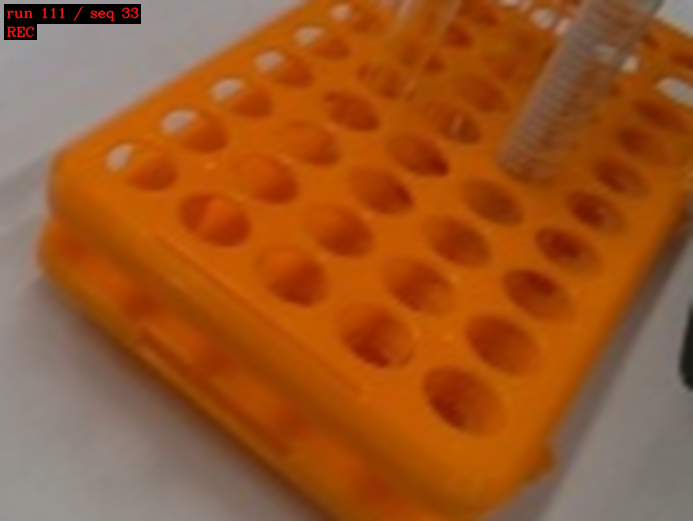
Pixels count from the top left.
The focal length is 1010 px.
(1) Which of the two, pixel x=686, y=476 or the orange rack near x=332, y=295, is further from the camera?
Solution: Probably pixel x=686, y=476.
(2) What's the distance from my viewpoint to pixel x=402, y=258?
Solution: About 25 cm from the camera.
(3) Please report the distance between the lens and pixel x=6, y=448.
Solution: Pixel x=6, y=448 sits about 23 cm away.
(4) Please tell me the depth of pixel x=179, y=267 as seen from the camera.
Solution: Depth: 22 cm.
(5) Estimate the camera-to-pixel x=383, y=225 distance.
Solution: It's roughly 26 cm from the lens.
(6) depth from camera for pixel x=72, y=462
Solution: Somewhere near 23 cm.
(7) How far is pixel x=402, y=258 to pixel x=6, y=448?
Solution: It comes to 10 cm.
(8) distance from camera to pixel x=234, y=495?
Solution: It's 25 cm away.
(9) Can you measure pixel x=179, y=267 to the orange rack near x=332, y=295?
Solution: I get 4 cm.
